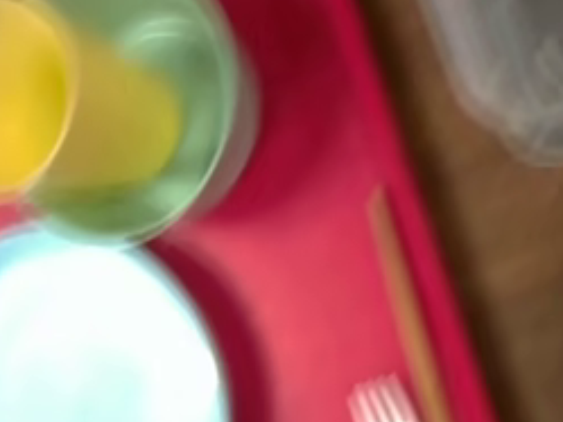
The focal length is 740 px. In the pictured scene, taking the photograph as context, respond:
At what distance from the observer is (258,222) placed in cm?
34.3

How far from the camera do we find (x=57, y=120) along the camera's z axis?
1.131ft

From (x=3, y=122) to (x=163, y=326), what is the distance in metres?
0.11

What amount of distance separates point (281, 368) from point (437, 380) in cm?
7.5

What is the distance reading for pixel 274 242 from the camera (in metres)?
0.34

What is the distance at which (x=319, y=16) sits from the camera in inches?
13.18

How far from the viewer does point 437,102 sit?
0.31 meters

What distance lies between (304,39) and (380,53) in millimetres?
36

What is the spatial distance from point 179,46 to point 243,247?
9.7 cm

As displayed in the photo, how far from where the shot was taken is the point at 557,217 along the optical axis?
11.28 inches

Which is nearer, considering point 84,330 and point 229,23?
point 229,23

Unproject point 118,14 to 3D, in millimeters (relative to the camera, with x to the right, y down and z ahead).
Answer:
(-71, -88, 357)

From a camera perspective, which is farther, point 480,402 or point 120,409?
point 120,409

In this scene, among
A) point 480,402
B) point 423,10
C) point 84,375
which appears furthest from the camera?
point 84,375

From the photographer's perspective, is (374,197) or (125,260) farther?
(125,260)

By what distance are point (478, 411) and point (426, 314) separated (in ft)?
0.15

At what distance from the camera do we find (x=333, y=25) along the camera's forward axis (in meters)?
0.33

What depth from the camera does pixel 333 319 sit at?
32.5 cm

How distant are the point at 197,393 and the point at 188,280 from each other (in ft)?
0.17

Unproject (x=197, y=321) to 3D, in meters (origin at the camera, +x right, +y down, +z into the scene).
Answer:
(-0.036, 0.050, 0.333)

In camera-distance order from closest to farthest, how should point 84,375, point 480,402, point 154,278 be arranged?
point 480,402, point 154,278, point 84,375

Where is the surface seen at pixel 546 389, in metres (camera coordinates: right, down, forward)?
(0.109, 0.073, 0.285)

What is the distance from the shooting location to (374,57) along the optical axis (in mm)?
325
